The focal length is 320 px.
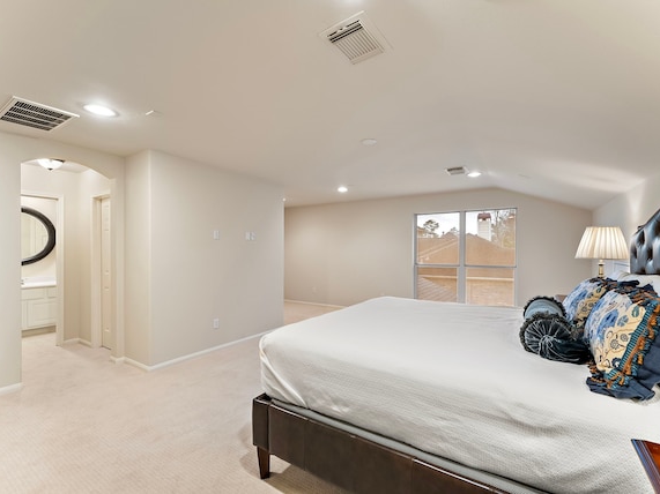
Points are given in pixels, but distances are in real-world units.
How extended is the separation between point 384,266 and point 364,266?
1.51ft

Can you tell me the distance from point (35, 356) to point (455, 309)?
486 centimetres

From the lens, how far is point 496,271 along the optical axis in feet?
18.1

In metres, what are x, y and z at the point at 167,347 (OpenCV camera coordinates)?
(-1.79, 1.12, 3.64)

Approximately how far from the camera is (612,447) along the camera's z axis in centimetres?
104

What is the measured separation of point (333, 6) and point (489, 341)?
6.09ft

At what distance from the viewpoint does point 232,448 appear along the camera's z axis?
215cm

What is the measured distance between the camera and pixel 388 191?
5.67m

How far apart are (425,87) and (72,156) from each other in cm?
349

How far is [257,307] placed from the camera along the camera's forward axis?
15.6ft

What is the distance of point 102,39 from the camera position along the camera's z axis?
1.59 m

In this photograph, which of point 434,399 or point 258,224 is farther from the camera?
point 258,224

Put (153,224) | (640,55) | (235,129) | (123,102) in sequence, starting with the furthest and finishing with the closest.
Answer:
(153,224) → (235,129) → (123,102) → (640,55)

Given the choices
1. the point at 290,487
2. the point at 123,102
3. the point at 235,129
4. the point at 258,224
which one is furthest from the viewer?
the point at 258,224

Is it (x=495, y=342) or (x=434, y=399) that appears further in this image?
(x=495, y=342)

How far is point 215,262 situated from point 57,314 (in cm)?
234

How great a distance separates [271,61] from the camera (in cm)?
176

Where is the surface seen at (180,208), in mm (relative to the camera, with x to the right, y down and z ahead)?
(-1709, -447, 3782)

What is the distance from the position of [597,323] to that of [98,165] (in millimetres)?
4452

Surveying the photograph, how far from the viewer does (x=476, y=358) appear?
1548 millimetres

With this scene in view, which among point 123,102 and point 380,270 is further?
point 380,270

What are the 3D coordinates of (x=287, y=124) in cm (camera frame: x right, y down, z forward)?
(-34, -101, 266)

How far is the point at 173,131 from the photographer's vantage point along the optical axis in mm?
2890
